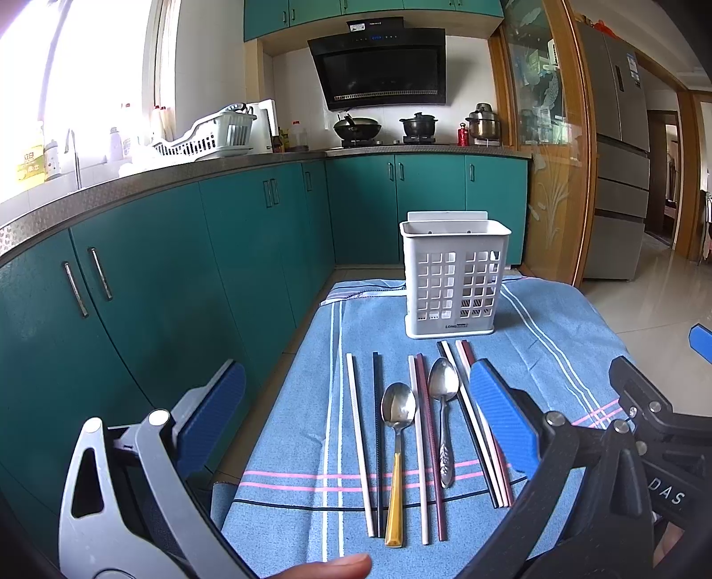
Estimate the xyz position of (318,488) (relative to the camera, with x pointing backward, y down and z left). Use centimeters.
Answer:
(-20.0, 19.1, 3.5)

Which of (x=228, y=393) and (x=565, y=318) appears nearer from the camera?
(x=228, y=393)

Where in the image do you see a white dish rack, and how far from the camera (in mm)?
(209, 136), 736 mm

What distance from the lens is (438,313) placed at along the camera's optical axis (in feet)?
1.235

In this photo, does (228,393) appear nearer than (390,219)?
Yes

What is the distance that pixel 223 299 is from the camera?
71.1 centimetres

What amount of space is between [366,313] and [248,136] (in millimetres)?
868

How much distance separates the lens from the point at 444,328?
0.387m

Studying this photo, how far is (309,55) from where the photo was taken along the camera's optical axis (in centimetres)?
164.7

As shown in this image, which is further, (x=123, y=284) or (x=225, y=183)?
(x=225, y=183)

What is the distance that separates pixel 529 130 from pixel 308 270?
1644 millimetres

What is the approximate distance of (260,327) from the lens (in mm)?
919

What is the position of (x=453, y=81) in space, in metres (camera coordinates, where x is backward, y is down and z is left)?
(-1.607, -1.561, -0.755)

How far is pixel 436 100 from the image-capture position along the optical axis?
1.649 metres

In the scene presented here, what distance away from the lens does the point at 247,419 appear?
78.7 cm

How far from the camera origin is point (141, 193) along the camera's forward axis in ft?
1.317

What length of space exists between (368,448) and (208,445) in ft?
0.698

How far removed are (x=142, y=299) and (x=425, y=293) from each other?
0.532 m
